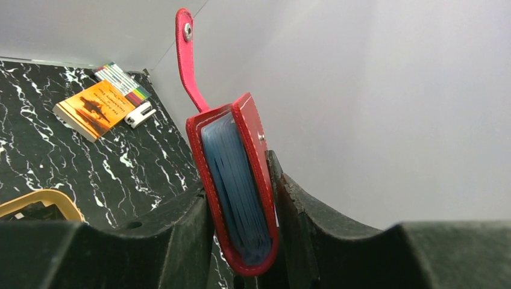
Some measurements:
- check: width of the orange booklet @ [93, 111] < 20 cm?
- Yes.
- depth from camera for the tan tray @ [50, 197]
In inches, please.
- About 17.9 in.
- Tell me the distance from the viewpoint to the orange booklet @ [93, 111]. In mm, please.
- About 618 mm.
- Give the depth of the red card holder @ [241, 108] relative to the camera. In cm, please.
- About 11.3 cm.
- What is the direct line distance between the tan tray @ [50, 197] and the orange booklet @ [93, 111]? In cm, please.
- About 24.1 cm.
